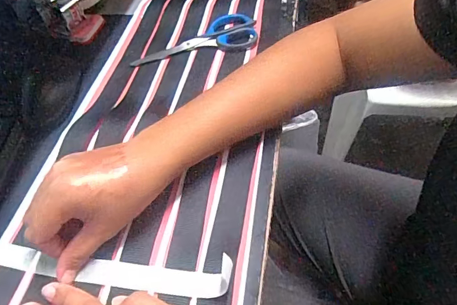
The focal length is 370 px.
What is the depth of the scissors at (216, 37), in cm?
49.3
